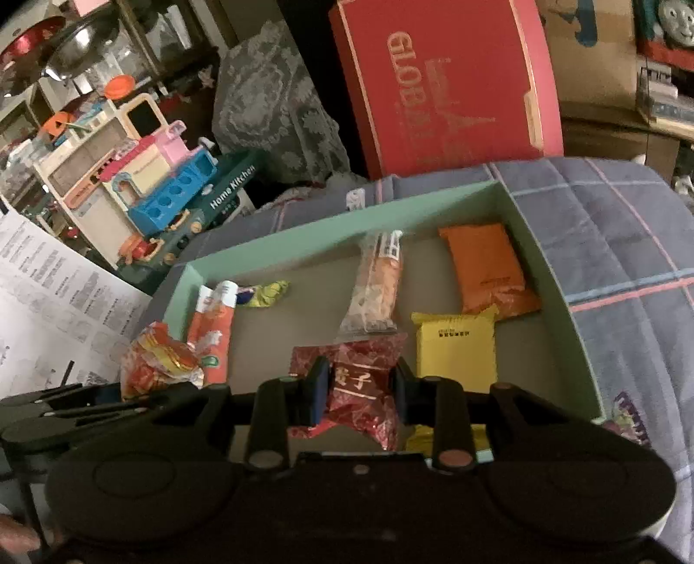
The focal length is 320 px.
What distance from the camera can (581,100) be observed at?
16.40 inches

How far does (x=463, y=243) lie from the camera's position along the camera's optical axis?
29.0 cm

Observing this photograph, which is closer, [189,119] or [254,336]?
[254,336]

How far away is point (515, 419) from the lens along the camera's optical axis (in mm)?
66

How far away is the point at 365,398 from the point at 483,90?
473 mm

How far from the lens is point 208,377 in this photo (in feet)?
0.943

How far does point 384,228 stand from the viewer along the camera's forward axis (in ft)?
1.084

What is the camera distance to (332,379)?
0.424 ft

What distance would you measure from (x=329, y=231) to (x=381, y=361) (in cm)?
22.8

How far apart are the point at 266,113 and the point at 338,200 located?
0.583 m

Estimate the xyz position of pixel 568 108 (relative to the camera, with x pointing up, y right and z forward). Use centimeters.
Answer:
(32.5, 38.0, 42.9)

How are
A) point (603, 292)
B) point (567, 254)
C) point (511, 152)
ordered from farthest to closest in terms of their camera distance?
point (511, 152), point (567, 254), point (603, 292)

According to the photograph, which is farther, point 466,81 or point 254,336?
point 466,81

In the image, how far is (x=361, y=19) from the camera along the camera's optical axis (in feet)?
1.256

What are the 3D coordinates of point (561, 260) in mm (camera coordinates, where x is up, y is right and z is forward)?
(26, 194, 268)

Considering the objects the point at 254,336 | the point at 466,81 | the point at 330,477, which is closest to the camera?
the point at 330,477

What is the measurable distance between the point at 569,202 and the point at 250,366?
39.6 cm

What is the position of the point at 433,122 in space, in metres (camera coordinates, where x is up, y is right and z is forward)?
(0.258, 0.117, 0.451)

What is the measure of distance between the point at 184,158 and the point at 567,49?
0.960 meters

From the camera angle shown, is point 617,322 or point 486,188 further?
point 486,188

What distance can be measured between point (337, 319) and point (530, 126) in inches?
15.97

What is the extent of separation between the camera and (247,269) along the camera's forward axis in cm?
37.2

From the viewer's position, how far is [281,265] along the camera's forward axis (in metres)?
0.368
